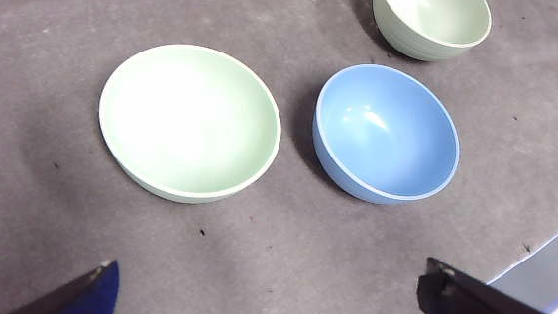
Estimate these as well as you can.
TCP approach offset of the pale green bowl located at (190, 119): 27.6 cm
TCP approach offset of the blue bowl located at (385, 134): 32.2 cm
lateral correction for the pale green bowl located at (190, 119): Left
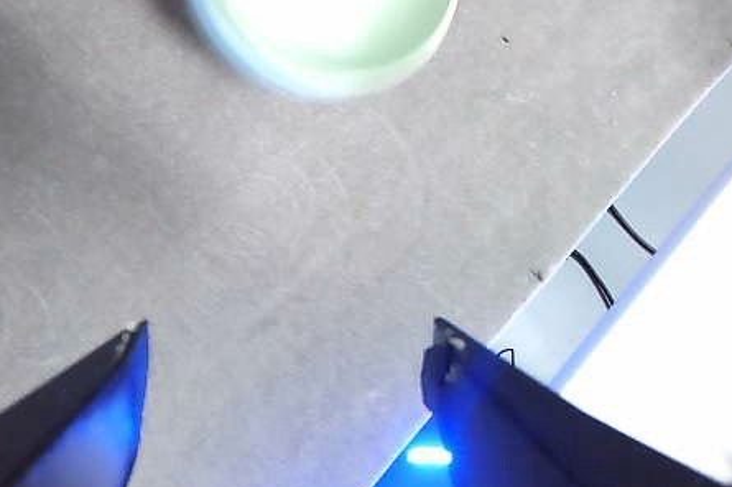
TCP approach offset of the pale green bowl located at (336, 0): 29.0 cm
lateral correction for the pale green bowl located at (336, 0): Right
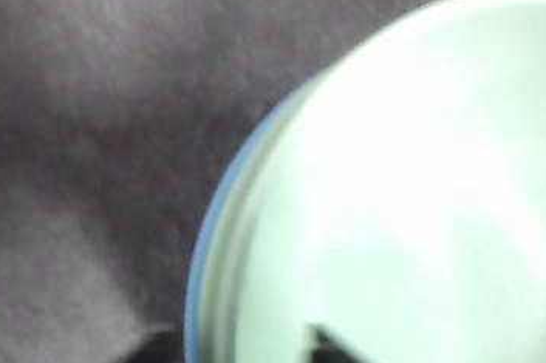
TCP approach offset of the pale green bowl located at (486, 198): 7.2 cm
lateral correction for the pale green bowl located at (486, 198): Right
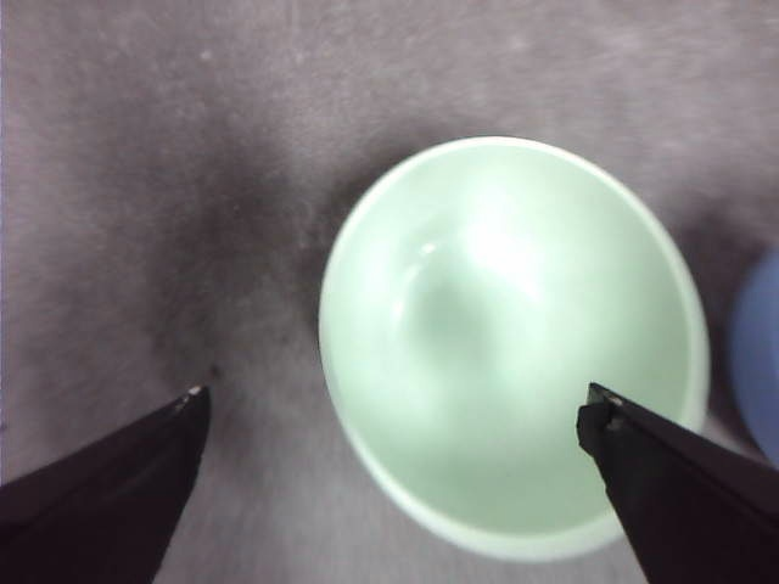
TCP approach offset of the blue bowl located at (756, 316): 9.6 cm
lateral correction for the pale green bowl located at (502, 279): Right
